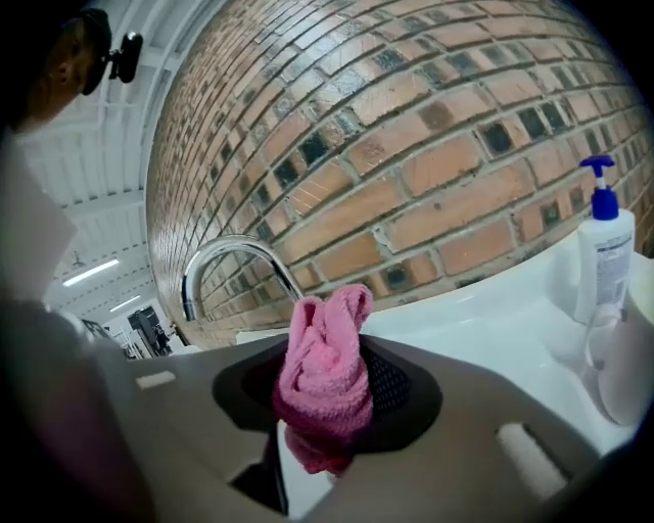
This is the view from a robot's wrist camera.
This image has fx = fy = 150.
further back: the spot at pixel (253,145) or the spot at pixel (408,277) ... spot at pixel (253,145)
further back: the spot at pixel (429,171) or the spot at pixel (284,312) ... spot at pixel (284,312)
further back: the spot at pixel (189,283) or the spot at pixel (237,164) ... spot at pixel (237,164)
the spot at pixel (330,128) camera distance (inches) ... 7.7
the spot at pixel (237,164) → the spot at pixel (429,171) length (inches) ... 14.9
